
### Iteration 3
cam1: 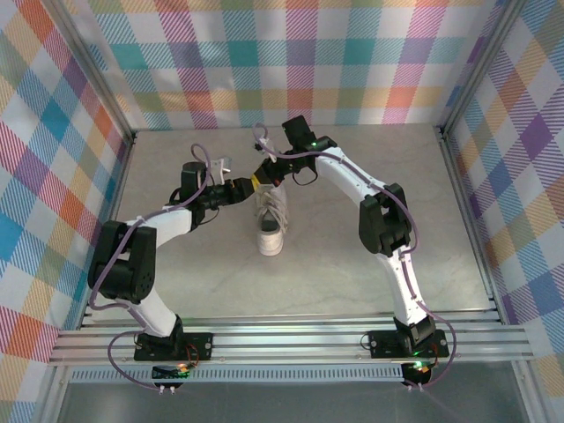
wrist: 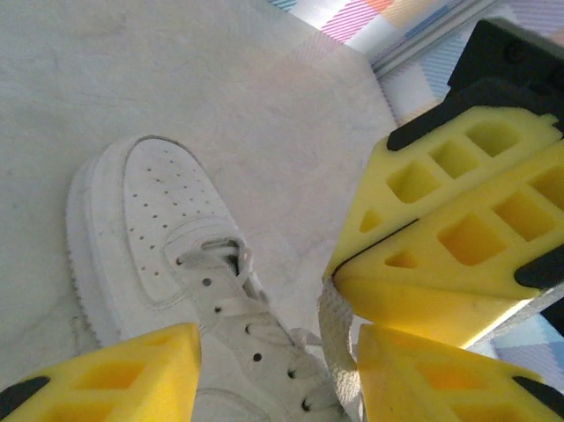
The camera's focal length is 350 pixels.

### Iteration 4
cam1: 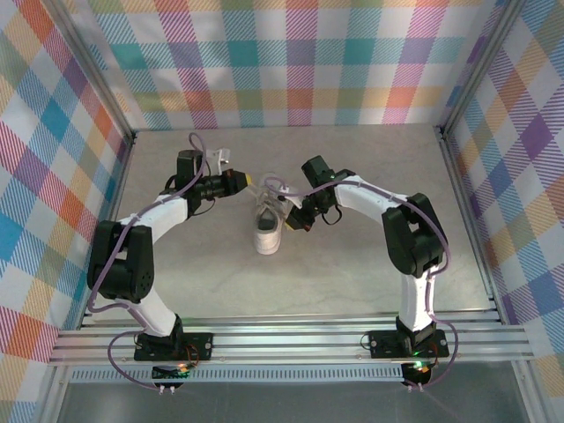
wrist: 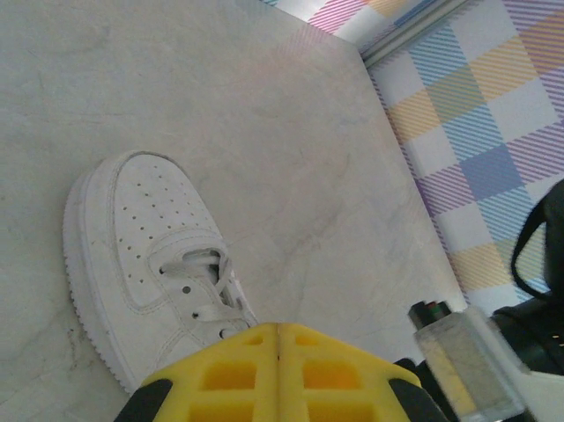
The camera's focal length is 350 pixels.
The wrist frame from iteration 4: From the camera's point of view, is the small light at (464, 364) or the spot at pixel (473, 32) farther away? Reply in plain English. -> My answer is the spot at pixel (473, 32).
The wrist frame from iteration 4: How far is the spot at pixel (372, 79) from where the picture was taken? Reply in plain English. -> 78.8 cm from the camera.
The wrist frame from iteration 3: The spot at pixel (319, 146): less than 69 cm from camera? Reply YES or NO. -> YES
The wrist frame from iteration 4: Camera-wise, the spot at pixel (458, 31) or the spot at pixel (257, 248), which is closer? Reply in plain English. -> That's the spot at pixel (257, 248).
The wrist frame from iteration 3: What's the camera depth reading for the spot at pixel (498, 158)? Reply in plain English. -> The depth is 8.1 cm.
